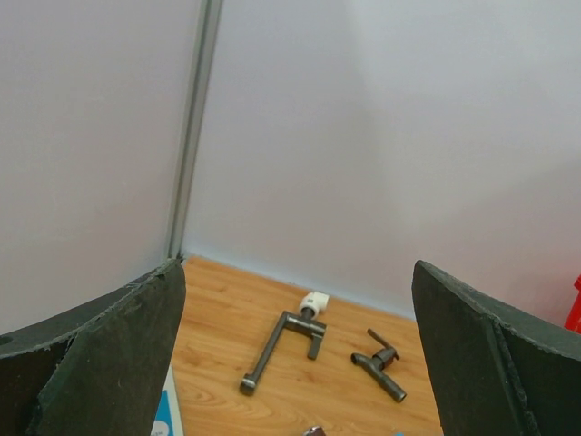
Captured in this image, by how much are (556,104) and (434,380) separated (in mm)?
741

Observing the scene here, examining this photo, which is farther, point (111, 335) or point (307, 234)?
point (307, 234)

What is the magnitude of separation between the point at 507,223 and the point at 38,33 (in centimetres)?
79.3

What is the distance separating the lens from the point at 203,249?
87.5cm

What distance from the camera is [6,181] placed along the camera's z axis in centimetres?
35.8

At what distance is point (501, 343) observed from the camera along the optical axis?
8.2 centimetres

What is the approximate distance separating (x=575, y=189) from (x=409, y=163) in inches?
12.41

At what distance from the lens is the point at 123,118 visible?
52.7 centimetres

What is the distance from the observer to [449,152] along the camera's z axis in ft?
2.392

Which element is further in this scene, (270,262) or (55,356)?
(270,262)

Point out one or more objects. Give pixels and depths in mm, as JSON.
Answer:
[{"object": "dark grey faucet", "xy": [380, 365], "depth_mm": 655}]

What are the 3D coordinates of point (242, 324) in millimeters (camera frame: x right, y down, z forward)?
(-84, 189, 696)

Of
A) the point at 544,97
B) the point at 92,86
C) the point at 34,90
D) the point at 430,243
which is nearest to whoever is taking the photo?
the point at 34,90

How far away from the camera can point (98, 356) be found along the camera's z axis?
8.5 centimetres

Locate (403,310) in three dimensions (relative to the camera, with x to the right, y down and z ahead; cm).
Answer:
(25.2, 20.5, 86.2)

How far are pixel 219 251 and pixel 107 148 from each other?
40.4 cm

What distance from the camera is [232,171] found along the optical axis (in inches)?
31.53

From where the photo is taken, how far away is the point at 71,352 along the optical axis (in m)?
0.075
